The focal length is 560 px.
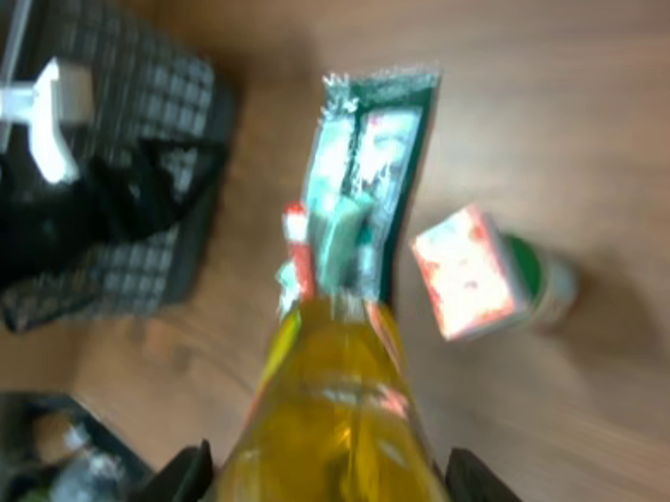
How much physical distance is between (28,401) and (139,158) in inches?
85.60

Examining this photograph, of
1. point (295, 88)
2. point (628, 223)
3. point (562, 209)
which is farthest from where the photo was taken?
point (295, 88)

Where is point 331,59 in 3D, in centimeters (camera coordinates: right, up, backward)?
(-0.4, 21.6, -63.5)

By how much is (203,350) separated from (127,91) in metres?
0.327

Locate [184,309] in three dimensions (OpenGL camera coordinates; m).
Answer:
(-0.207, -0.080, -0.758)

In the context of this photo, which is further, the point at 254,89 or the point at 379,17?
the point at 254,89

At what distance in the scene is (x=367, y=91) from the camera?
0.582m

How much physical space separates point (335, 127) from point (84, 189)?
0.289m

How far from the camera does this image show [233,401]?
66.0cm

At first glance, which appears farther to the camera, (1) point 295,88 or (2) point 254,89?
(2) point 254,89

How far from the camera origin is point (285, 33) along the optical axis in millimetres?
698

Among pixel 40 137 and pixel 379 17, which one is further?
pixel 379 17

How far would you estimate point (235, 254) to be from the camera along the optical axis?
2.291 feet

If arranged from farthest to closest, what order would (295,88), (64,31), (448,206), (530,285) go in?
(295,88), (64,31), (448,206), (530,285)

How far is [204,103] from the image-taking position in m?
0.706

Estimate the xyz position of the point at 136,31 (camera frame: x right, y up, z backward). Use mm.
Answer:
(-222, 244, -623)

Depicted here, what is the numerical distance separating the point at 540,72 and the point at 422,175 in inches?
5.18

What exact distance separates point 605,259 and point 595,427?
0.121 m

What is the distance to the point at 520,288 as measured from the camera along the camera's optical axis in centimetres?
34.6

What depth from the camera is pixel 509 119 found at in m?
0.475

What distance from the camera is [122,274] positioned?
672 mm

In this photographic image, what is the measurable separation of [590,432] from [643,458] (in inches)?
1.43

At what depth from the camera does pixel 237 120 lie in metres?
0.738
